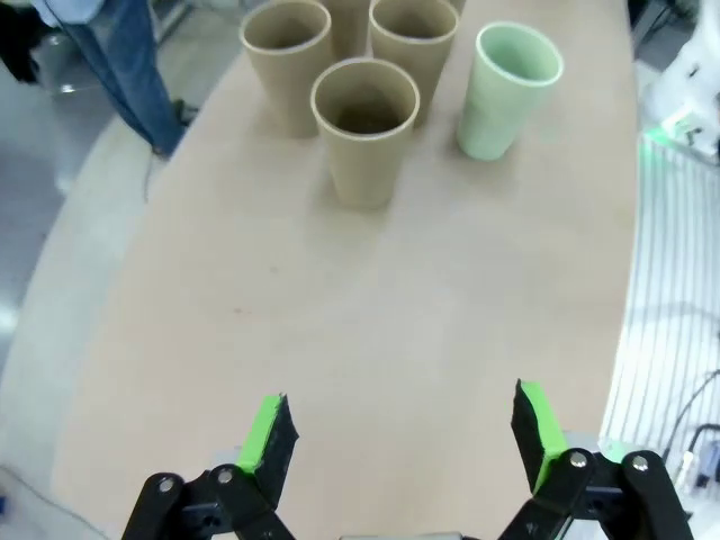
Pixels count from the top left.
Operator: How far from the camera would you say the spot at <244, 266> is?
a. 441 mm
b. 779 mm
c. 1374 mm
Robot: a
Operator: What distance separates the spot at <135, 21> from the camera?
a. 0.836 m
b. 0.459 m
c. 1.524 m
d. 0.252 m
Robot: a
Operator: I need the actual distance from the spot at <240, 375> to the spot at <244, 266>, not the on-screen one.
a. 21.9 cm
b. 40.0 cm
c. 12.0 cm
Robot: c
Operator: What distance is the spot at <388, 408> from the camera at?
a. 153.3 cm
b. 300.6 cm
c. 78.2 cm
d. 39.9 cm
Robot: d
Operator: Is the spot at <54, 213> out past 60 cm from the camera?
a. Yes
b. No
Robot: a
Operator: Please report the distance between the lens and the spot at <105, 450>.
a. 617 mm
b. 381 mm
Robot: b
